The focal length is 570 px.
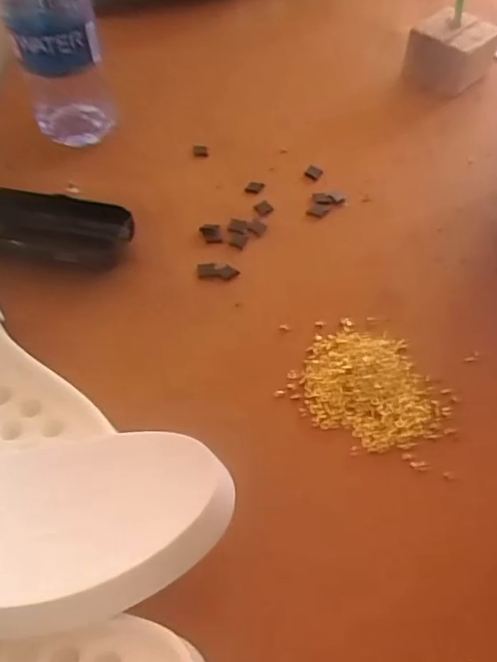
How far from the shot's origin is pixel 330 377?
0.341 meters

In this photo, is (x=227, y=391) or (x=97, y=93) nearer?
(x=227, y=391)

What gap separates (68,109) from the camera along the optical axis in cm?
53.0

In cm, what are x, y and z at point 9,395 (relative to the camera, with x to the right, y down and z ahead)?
(-12.7, 3.6, 31.6)

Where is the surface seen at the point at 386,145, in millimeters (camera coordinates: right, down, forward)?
(123, -161, 520)

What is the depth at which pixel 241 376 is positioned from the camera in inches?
14.04

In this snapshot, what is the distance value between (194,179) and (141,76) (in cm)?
15.6

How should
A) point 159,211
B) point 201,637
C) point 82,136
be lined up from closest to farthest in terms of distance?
point 201,637
point 159,211
point 82,136

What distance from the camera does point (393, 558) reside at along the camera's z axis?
0.273 meters

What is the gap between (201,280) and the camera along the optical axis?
40.3 cm

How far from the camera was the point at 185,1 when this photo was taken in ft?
2.363

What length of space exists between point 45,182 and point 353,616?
39.8 centimetres

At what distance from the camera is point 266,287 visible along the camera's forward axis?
1.309ft

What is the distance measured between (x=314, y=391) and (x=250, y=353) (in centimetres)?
5.1

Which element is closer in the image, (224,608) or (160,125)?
(224,608)

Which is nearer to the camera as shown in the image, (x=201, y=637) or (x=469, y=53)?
(x=201, y=637)

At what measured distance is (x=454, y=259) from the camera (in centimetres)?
42.4

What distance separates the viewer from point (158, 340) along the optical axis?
14.56 inches

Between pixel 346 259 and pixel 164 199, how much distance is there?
0.149 metres

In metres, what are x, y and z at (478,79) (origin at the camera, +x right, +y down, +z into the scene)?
(0.222, -0.239, 0.570)

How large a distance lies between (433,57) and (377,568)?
47.7 centimetres

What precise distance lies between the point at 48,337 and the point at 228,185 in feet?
0.635

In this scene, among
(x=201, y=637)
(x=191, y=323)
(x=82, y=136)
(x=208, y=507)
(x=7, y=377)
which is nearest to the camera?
(x=208, y=507)
